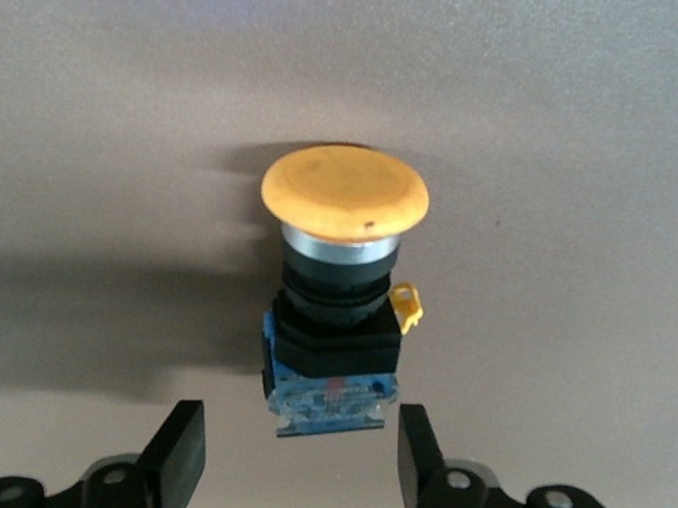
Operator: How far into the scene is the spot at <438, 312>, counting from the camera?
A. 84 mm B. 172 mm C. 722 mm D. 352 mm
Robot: B
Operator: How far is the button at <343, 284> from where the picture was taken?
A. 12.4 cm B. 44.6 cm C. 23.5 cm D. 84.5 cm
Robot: A
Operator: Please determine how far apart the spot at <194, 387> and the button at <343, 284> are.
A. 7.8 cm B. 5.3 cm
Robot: A
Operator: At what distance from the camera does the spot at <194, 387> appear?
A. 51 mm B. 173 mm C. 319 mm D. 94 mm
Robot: B
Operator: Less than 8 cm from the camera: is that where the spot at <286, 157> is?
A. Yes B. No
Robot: B
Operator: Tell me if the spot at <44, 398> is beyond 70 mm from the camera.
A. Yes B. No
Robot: A
